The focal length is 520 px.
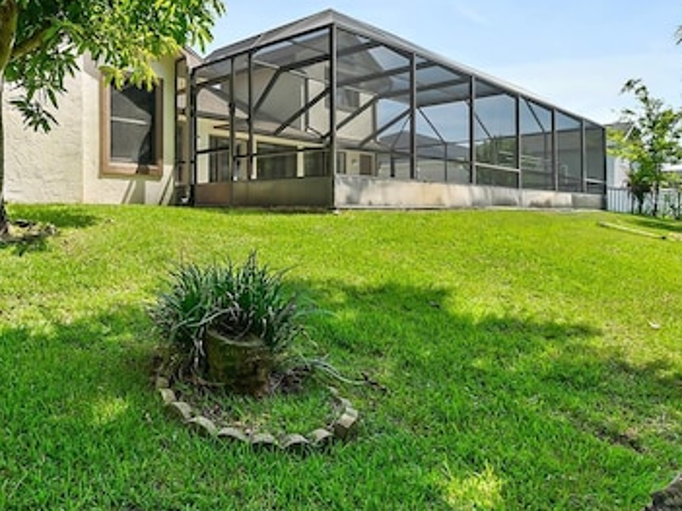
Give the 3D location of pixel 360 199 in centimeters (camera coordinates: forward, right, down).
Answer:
(1002, 28, -108)

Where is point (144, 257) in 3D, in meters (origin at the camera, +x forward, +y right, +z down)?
(5.18, -2.08, 0.02)

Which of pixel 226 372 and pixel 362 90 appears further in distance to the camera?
pixel 362 90

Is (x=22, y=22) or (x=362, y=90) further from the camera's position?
(x=362, y=90)

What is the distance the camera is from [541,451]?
114 inches

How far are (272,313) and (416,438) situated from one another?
0.99 m

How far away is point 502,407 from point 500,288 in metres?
2.78

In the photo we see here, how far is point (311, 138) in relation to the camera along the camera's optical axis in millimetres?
12684

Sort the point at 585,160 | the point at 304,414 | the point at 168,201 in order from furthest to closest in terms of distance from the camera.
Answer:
the point at 585,160, the point at 168,201, the point at 304,414

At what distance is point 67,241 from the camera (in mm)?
5344

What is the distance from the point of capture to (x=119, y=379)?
2.77m

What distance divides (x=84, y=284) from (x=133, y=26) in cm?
282

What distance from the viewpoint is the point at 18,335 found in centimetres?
308

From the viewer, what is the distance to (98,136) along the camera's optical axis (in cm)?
928

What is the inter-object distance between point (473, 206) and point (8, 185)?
1028cm

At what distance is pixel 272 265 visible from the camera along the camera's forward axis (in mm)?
5530

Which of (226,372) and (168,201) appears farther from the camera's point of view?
(168,201)

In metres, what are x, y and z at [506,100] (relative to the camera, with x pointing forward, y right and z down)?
(14.51, 4.10, -4.09)

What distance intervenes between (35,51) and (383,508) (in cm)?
603

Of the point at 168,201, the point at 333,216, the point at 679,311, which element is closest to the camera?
the point at 679,311

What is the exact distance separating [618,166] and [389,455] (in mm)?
26499

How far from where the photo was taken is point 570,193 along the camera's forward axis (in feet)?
59.0

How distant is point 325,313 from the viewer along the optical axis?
422 cm
